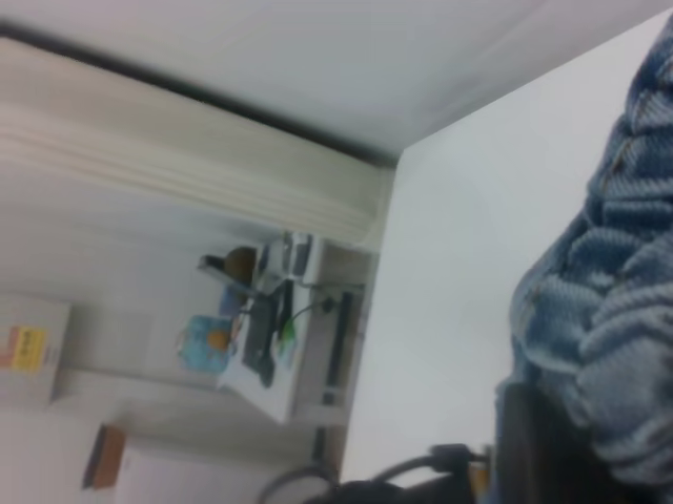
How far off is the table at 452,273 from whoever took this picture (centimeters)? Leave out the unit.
71.0
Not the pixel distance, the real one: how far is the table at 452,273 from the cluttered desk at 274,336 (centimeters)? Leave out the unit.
119.1
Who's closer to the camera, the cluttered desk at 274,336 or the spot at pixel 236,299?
cluttered desk at 274,336
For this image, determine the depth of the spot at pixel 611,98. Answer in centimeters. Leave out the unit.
53.1
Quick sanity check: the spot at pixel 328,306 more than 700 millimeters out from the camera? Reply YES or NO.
YES
